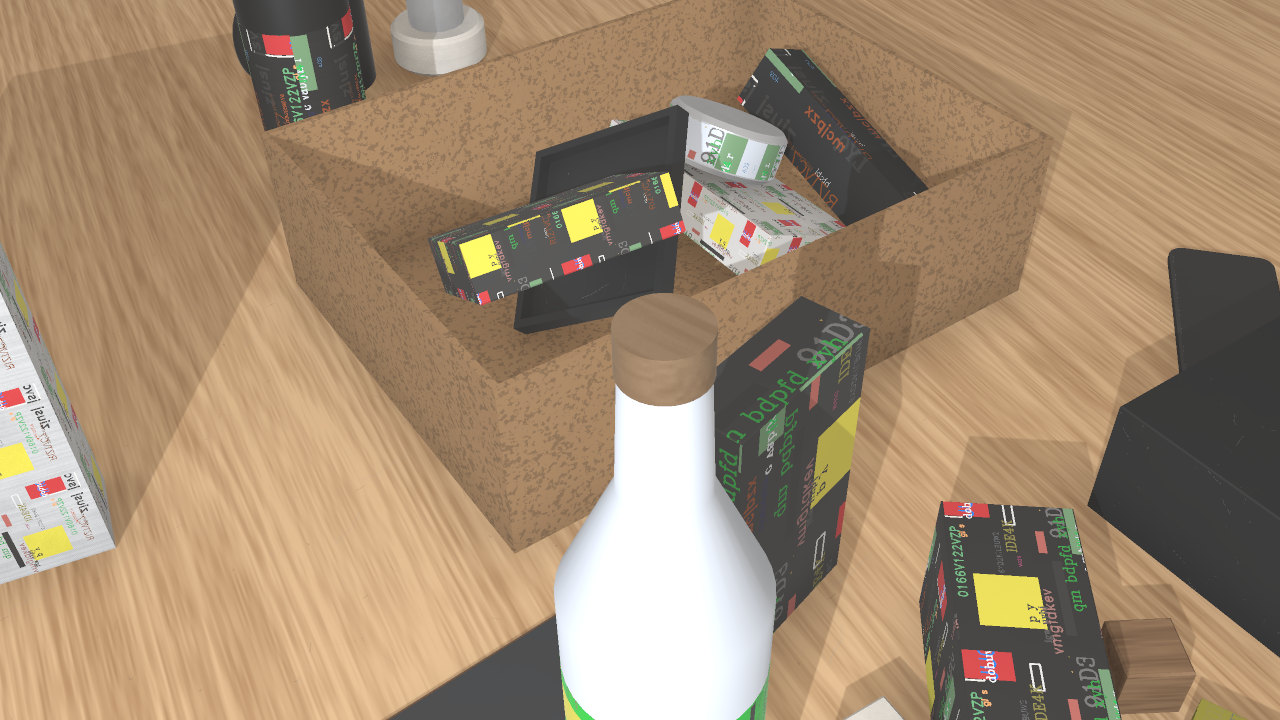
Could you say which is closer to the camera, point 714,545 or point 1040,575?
point 714,545

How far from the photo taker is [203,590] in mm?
654

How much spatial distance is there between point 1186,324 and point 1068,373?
0.305 ft

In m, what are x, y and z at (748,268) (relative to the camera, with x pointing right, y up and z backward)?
(0.070, 0.059, -0.787)

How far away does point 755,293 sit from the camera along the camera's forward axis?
670 millimetres

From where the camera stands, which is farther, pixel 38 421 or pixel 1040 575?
pixel 38 421

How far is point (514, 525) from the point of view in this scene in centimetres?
65.7

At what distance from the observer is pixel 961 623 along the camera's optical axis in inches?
21.07

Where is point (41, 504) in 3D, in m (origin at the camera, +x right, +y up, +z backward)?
(-0.312, -0.075, -0.638)

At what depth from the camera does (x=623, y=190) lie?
26.26 inches

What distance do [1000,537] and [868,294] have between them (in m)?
0.206

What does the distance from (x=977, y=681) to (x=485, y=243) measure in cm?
32.5

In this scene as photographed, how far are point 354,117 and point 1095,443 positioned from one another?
0.511 metres

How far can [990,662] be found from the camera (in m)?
0.520

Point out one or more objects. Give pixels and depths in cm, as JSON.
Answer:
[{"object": "box", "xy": [556, 236], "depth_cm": 65.7}, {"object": "can", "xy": [731, 141], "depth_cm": 80.6}]

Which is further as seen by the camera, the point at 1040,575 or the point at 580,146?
the point at 580,146

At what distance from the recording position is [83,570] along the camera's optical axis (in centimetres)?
66.6

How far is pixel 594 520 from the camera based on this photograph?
39.4 centimetres
